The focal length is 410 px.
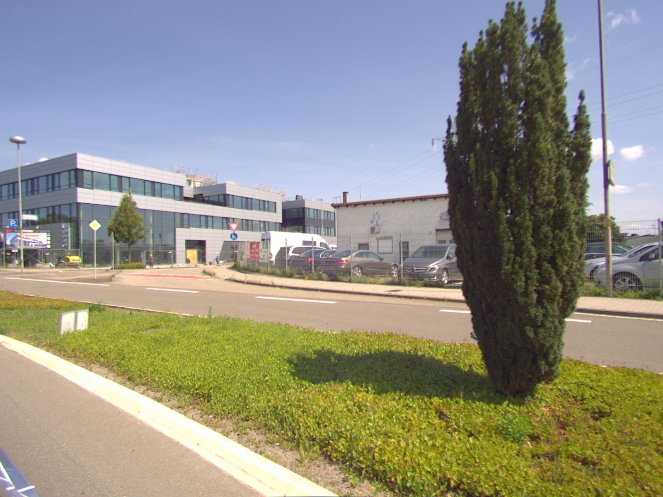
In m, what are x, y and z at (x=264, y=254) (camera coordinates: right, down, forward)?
(-4.26, 0.38, 25.99)

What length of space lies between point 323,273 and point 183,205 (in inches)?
2167

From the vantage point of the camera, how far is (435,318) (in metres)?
9.00

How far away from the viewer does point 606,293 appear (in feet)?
36.7

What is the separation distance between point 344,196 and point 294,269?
2198 cm

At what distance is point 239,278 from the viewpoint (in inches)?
906

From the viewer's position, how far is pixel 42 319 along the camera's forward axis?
923 cm

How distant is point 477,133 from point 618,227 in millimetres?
44986

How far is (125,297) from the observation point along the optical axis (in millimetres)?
14241

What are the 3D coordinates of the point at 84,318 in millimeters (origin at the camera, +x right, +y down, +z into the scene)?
(-5673, 1576, 9355)

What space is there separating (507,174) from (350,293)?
35.5ft

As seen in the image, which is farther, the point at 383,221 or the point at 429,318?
the point at 383,221

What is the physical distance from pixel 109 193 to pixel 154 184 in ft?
25.3

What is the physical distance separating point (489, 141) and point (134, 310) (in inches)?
404

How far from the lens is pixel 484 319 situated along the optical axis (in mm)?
8574

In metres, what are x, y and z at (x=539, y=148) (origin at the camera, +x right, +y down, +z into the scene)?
(1.57, -0.74, 3.18)

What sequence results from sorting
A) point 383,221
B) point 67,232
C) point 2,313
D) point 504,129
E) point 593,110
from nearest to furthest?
1. point 593,110
2. point 504,129
3. point 2,313
4. point 383,221
5. point 67,232

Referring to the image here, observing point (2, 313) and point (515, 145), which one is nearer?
point (515, 145)

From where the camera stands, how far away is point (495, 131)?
11.6ft

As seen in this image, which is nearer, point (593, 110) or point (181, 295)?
point (593, 110)

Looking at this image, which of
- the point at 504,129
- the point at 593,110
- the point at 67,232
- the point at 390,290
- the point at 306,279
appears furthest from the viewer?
the point at 67,232

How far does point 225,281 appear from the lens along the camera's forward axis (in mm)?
21887

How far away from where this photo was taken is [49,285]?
1986cm
